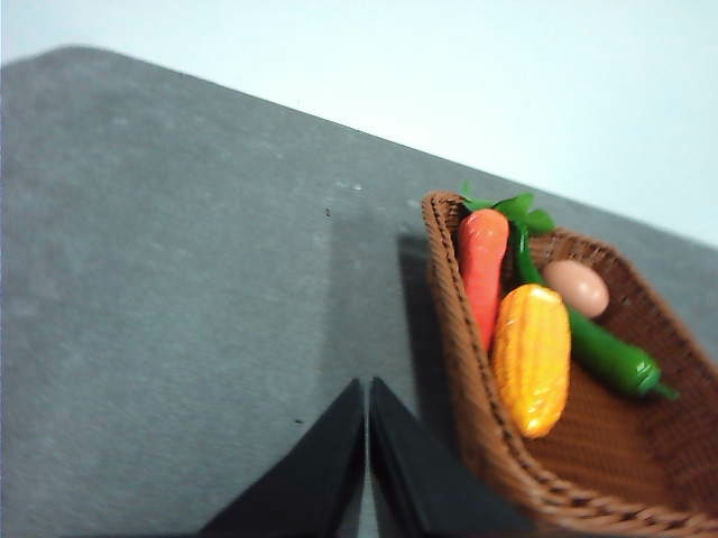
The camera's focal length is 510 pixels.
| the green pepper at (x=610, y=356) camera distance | 363 millimetres |
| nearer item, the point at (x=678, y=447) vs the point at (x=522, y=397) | the point at (x=522, y=397) |
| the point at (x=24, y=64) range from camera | 545 millimetres |
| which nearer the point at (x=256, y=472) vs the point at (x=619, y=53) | the point at (x=256, y=472) |
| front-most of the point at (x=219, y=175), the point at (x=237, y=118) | the point at (x=219, y=175) |
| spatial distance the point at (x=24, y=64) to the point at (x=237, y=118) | 225 millimetres |
